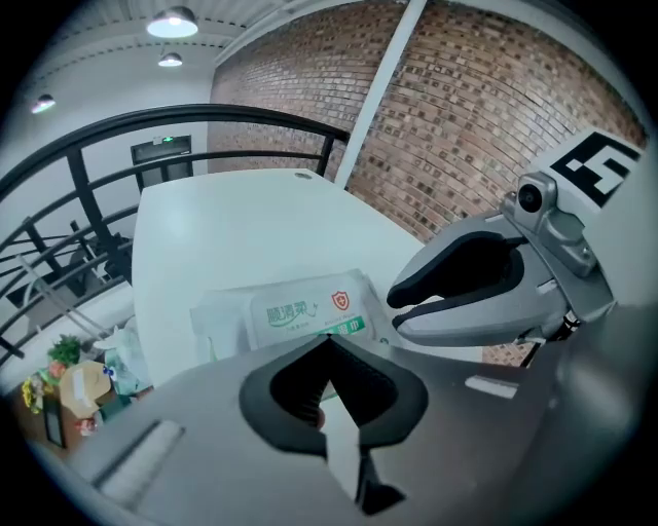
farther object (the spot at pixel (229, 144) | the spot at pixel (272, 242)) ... the spot at pixel (229, 144)
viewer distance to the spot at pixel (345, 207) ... 446 mm
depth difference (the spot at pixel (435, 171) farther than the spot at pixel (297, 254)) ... 529 mm
